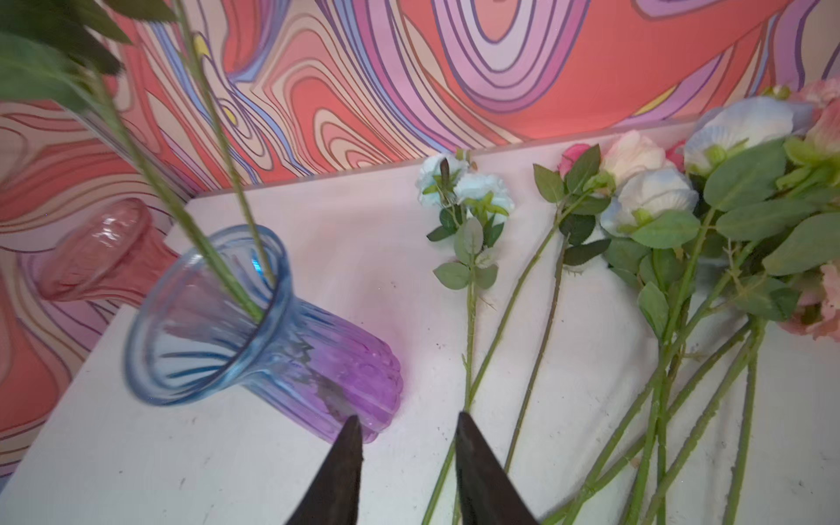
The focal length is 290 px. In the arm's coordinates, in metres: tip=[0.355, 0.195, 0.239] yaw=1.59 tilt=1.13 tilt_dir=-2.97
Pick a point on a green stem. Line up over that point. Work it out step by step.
Green stem: pixel (733, 498)
Spot straight below the gripper: (475, 469)
Offset right in the image ≈ 0.176 m
Offset up in the image ≈ -0.020 m
Image right, in the arm's axes = (cos(yaw), sin(yaw)) = (cos(1.59), sin(1.59)) = (-0.019, 1.000)
Image up, in the arm's axes = (-sin(yaw), cos(yaw)) = (-1.000, -0.019)
Move = offset right · image right + offset up · image up = 0.176 · (-0.019, 1.000) + (-0.020) · (-1.000, -0.019) = (0.017, 0.176) m
New position = tip + move = (0.355, 0.195) + (0.017, 0.176) = (0.372, 0.371) m
Distance to move = √(0.017² + 0.176²) = 0.177 m
Lined up to begin with (within 0.02 m)? 0.177 ≥ 0.02, so no
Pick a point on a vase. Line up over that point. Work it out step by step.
Vase: pixel (109, 261)
Spot straight below the gripper: (475, 469)
Offset right in the image ≈ -0.241 m
Offset up in the image ≈ 0.124 m
Image right, in the arm's axes = (cos(yaw), sin(yaw)) = (cos(1.59), sin(1.59)) = (-0.019, 1.000)
Image up, in the arm's axes = (-sin(yaw), cos(yaw)) = (-1.000, -0.019)
Move = offset right · image right + offset up · image up = -0.241 · (-0.019, 1.000) + 0.124 · (-1.000, -0.019) = (-0.119, -0.243) m
New position = tip + move = (0.355, 0.195) + (-0.119, -0.243) = (0.236, -0.048) m
Distance to move = √((-0.119)² + (-0.243)²) = 0.271 m
Lined up to begin with (within 0.02 m)? 0.271 ≥ 0.02, so no
